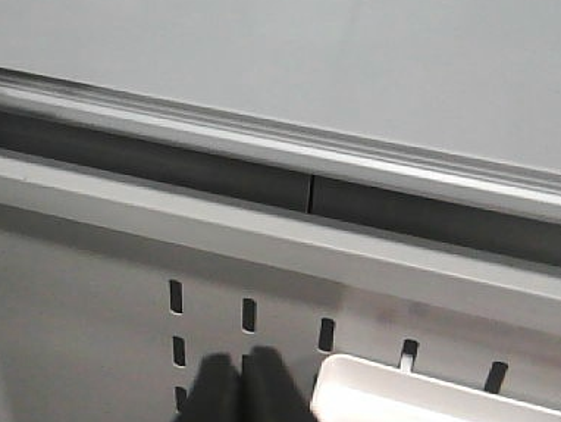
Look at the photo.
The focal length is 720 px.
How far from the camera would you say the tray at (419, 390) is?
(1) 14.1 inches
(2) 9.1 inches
1
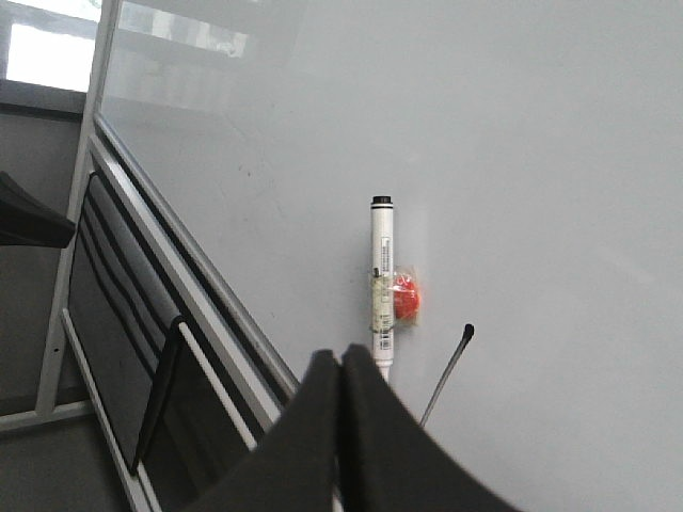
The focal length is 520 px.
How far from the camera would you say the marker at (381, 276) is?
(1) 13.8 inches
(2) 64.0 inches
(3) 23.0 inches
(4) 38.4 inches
1
